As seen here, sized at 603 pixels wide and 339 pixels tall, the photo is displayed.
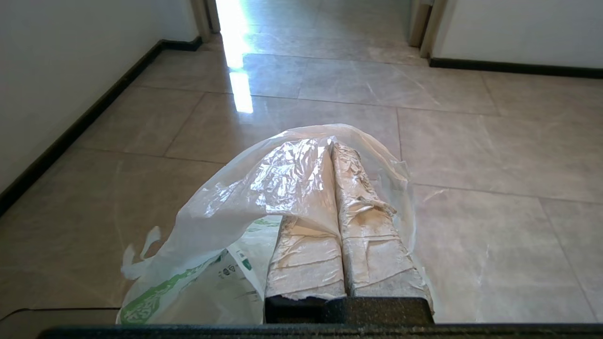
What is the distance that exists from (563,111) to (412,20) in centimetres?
82.0

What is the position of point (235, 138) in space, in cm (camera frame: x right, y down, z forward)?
(-24.1, -11.9, 111.1)

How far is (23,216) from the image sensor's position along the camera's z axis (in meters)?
0.883

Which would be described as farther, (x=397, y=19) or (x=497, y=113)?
(x=397, y=19)

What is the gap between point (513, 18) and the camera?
1277 mm

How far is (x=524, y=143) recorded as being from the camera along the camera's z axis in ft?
3.561

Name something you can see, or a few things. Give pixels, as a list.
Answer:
- bag (226, 212)

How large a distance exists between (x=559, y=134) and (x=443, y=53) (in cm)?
59.2

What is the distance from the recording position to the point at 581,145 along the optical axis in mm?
1081

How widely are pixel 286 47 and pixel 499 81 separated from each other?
3.409 ft

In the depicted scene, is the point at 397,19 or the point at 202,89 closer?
the point at 202,89

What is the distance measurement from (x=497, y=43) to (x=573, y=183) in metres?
0.732

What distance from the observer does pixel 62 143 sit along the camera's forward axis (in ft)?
3.494

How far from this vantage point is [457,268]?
0.766 m

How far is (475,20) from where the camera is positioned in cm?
130.1

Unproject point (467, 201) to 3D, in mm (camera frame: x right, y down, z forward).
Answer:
(498, 91, 912)

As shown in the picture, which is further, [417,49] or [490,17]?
[417,49]

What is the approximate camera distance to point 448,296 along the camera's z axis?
720 mm
